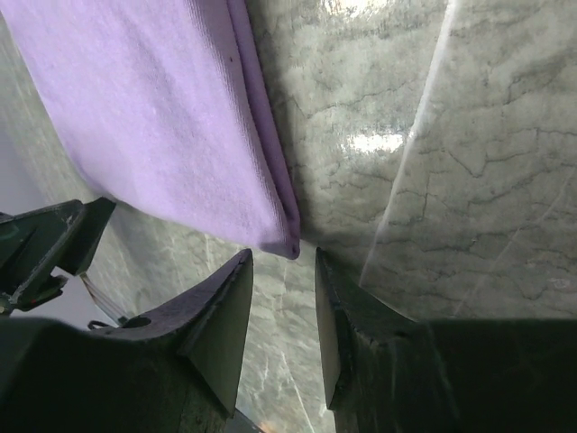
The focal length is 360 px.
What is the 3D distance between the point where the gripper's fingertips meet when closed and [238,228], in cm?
2.8

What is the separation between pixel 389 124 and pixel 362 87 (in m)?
0.013

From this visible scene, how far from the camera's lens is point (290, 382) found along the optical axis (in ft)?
0.773

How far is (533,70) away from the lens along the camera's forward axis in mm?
73

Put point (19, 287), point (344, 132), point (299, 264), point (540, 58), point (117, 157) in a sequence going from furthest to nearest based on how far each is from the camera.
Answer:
point (19, 287)
point (117, 157)
point (299, 264)
point (344, 132)
point (540, 58)

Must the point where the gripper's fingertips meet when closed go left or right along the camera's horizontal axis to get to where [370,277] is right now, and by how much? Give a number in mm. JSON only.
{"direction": "right", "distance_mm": 34}

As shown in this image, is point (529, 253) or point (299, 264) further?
point (299, 264)

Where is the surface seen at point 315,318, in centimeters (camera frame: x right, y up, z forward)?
(1.0, -5.2, 17.6)

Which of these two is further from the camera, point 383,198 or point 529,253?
point 383,198

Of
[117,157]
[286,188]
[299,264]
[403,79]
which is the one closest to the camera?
[403,79]

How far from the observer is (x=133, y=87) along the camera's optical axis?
0.547 ft

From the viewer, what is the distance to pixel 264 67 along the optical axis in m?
0.124

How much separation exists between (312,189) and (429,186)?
4.7 centimetres

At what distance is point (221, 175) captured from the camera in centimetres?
15.1

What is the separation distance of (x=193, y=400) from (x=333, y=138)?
0.278 ft

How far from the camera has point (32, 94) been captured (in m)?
0.343

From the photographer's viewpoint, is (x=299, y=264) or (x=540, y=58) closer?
(x=540, y=58)

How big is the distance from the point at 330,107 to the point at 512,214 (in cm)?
6.0

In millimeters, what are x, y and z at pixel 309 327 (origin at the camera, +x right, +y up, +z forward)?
(7, -59, 185)

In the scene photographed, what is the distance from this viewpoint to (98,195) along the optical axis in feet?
1.097

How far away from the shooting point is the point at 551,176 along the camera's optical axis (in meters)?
0.080

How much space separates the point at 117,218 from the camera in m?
0.340

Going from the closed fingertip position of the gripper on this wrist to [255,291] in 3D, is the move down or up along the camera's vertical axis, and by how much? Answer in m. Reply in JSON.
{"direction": "down", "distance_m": 0.027}

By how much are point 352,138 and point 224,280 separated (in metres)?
0.060

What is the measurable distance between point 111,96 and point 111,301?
1.691ft

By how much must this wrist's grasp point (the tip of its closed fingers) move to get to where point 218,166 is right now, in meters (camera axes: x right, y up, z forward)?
(-0.027, 0.039, 0.000)

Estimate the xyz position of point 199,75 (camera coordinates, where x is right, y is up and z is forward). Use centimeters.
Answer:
(-3.4, 5.0, 12.7)
